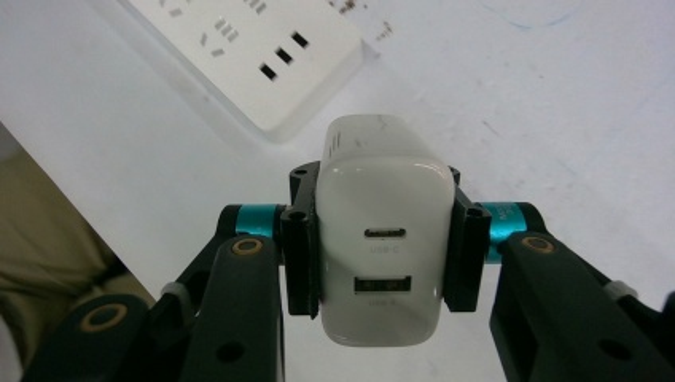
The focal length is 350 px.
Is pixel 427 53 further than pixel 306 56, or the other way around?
pixel 427 53

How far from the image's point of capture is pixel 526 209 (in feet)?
0.29

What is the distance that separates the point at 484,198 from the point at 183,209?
0.653ft

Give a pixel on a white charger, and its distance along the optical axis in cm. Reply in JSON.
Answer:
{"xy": [384, 239], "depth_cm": 8.5}

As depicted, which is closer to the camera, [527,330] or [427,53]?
[527,330]

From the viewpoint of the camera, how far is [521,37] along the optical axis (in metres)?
0.23

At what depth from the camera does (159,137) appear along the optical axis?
244mm

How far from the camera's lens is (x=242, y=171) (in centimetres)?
23.5

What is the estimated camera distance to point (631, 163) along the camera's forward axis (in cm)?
21.3

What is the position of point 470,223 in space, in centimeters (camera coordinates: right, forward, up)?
(3.1, 8.1, -0.8)

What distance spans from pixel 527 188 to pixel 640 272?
3.16 inches

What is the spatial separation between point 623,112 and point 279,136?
0.22m

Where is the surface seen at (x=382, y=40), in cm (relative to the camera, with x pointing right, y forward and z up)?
(3.2, 23.7, 10.3)

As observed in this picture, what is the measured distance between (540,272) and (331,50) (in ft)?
0.59

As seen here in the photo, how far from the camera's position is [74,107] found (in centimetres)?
25.3

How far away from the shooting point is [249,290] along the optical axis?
0.06m

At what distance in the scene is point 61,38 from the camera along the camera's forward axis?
26.0 centimetres

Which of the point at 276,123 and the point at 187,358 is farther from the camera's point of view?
the point at 276,123
